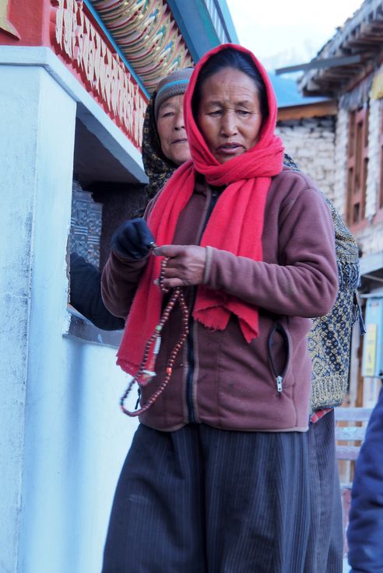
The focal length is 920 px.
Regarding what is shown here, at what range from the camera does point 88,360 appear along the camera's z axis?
325 cm

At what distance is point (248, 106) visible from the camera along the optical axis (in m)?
2.34

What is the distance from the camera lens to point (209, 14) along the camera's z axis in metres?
4.30

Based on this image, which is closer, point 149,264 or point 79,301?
point 149,264

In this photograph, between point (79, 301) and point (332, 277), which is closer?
point (332, 277)

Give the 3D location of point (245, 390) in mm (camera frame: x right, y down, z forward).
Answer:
(127, 245, 2154)

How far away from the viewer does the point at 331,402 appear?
2889 millimetres

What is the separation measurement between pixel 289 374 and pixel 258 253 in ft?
0.98

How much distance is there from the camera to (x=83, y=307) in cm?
325

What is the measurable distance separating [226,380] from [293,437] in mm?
219

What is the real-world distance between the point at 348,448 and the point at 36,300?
575 centimetres

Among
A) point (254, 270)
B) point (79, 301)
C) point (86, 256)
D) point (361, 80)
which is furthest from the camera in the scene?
point (361, 80)

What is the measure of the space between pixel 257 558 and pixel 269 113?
1.10 metres

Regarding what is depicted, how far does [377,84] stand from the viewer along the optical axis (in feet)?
44.8

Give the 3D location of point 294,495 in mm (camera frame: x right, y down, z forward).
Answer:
(246, 499, 2184)

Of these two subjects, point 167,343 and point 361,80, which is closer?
point 167,343

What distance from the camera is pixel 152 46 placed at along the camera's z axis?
404 cm

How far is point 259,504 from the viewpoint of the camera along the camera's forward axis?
2.12m

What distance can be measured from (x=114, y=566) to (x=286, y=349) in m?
0.66

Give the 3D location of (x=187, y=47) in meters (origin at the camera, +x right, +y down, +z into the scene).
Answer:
(-0.02, -1.24, 4.75)

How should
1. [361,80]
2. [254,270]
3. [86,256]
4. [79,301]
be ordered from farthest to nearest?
[361,80] > [86,256] > [79,301] > [254,270]

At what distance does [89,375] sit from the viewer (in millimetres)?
3277

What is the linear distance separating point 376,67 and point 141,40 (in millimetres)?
10504
